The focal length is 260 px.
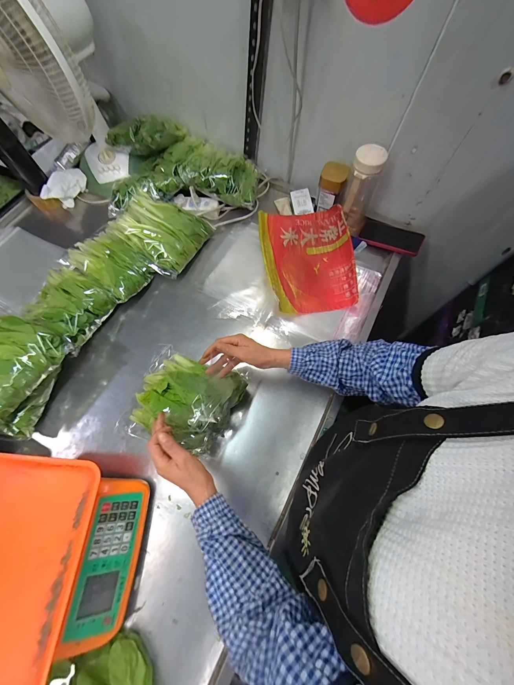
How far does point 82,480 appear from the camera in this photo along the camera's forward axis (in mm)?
426

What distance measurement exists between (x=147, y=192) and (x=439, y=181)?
70.2cm

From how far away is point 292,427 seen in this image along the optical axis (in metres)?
0.553

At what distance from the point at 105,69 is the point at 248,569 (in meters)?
1.231

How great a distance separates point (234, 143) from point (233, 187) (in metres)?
0.158

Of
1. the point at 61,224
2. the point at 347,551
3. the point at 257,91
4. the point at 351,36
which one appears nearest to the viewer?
the point at 347,551

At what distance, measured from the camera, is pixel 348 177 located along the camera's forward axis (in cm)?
60.0

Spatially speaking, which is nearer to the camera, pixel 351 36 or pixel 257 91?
pixel 351 36

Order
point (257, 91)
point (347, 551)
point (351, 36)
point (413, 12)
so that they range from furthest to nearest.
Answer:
point (257, 91), point (351, 36), point (413, 12), point (347, 551)

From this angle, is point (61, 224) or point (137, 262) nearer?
point (137, 262)

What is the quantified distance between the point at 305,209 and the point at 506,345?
593 millimetres

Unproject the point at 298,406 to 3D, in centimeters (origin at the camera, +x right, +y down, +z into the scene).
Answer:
(9.1, 13.9, 57.4)

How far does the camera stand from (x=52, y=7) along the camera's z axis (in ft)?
1.858

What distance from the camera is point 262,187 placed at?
0.793 m

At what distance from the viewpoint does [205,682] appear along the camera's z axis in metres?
0.411

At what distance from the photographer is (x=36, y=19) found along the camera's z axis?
44.8 centimetres

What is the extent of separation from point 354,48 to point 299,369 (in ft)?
2.167

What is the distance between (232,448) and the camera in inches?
21.56

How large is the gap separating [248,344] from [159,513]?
36.3cm

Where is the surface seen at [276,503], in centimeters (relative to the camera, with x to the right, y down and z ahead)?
(3.8, 30.8, 50.4)

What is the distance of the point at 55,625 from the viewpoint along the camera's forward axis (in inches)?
14.09

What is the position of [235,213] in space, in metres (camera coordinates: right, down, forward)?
(-0.063, -0.370, 0.756)

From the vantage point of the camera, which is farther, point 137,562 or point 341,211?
point 341,211
